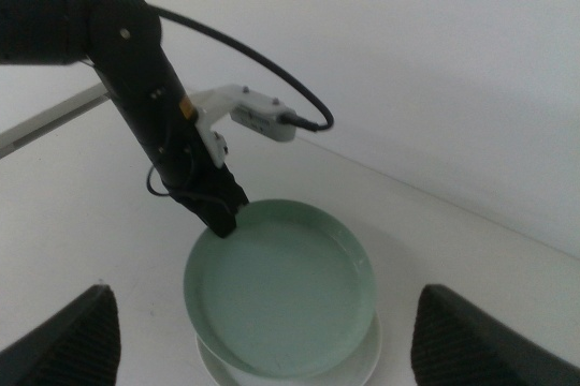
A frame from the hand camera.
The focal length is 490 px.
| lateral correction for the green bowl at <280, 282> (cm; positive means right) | +3 |
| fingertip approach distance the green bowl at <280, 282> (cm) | 33 |
